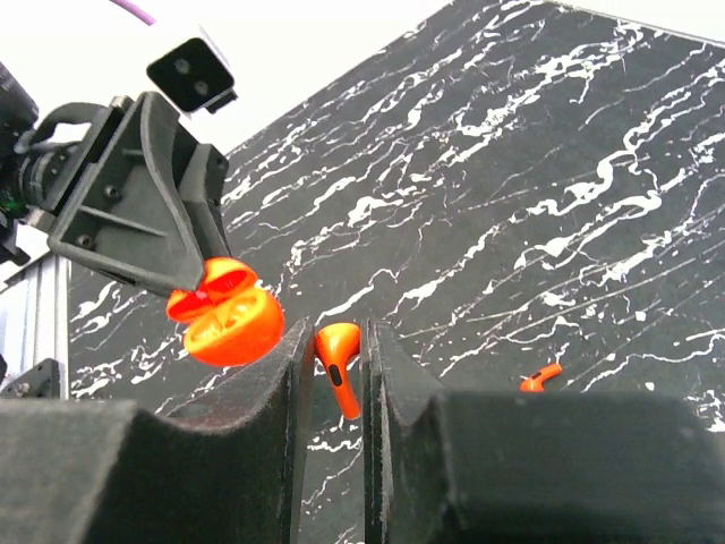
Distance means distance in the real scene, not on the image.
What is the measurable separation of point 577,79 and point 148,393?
1.706ft

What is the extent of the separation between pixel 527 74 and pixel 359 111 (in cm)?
19.8

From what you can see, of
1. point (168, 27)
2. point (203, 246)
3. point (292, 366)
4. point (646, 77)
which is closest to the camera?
point (292, 366)

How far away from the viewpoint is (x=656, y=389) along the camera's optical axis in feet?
0.873

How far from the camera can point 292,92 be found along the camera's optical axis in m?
0.628

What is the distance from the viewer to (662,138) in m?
0.368

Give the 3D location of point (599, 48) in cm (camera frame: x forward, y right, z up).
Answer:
(46.1, 24.7, 23.9)

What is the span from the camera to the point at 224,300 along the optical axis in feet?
0.712

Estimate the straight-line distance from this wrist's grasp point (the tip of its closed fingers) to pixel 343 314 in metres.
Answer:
0.236

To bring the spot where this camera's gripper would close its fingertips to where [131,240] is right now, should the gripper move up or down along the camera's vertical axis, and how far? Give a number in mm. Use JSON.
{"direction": "up", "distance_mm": 35}

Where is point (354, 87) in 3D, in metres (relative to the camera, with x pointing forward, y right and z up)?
(0.596, -0.012, 0.253)

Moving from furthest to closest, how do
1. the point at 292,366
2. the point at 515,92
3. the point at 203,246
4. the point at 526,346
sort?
the point at 515,92 > the point at 526,346 > the point at 203,246 > the point at 292,366

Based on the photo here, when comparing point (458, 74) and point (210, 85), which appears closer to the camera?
point (210, 85)

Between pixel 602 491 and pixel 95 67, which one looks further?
pixel 95 67

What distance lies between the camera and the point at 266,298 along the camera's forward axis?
0.212 metres

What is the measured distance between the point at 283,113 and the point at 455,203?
33.2 centimetres

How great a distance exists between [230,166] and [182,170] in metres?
0.338

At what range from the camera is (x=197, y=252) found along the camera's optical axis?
0.695ft

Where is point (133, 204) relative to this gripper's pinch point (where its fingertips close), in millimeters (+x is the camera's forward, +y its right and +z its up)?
(84, -113, 55)

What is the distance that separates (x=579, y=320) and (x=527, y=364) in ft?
0.159

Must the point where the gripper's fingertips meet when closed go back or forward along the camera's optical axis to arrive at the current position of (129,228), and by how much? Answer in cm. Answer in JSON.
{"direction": "forward", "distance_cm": 7.8}

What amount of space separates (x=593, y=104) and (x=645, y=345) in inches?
9.87

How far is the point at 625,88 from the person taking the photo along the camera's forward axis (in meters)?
0.415

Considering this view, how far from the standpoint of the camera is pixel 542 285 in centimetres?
33.3

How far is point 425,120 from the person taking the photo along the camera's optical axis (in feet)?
1.630

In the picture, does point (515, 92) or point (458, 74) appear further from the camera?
point (458, 74)

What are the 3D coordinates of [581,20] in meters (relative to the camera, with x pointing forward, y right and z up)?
(0.499, 0.247, 0.289)
